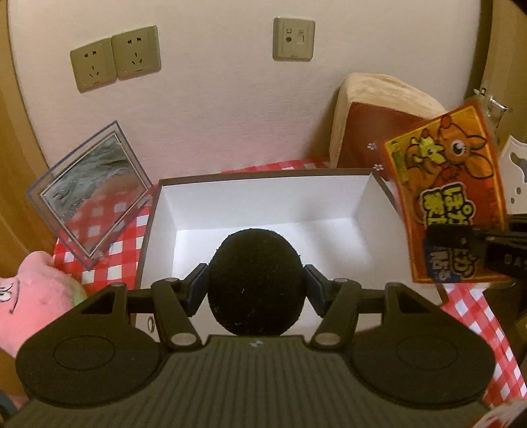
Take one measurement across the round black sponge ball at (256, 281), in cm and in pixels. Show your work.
Physical size ≈ 5.2 cm
Edge pixels: (208, 282), (305, 281)
Size in pixels = √((305 - 208)² + (282 - 281)²) = 97 px
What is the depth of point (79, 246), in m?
0.330
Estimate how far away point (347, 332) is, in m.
0.063
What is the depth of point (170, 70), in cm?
37.9
